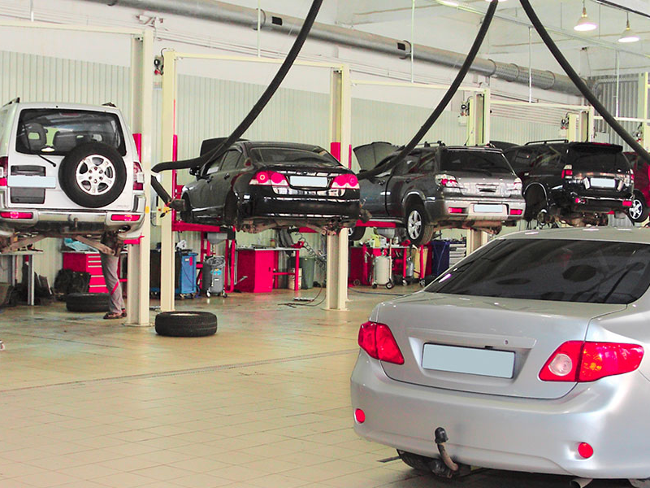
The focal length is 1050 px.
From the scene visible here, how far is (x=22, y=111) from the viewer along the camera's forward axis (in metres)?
9.88

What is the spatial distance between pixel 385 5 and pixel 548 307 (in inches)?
627

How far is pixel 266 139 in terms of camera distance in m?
19.8

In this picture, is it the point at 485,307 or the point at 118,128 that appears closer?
the point at 485,307

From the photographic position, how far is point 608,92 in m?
30.0

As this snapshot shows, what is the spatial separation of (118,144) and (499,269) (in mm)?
6240

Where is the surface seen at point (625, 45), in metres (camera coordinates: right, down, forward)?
(6.55, -4.36, 23.70)

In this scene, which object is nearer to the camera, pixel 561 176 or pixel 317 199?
pixel 317 199

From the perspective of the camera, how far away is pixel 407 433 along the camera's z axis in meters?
4.27

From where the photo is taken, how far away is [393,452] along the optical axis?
218 inches

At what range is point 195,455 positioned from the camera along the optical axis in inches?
211

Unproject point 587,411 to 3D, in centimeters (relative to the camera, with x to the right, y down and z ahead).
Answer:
(95, 61, 391)

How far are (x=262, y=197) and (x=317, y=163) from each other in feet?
2.98

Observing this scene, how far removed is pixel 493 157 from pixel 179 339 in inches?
222

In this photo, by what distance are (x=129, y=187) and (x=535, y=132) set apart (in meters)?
20.0

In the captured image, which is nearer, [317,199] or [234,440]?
[234,440]

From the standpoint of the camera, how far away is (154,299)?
1611cm

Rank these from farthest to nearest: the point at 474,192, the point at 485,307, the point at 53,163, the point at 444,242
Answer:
the point at 444,242 → the point at 474,192 → the point at 53,163 → the point at 485,307

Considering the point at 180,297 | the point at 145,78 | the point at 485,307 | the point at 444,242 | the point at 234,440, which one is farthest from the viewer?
the point at 444,242

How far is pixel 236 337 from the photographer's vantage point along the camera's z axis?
11069 millimetres

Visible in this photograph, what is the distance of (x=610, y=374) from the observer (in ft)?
13.0

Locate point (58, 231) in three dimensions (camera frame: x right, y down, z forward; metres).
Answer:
(-2.57, -0.12, 9.95)

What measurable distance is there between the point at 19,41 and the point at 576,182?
27.5 ft
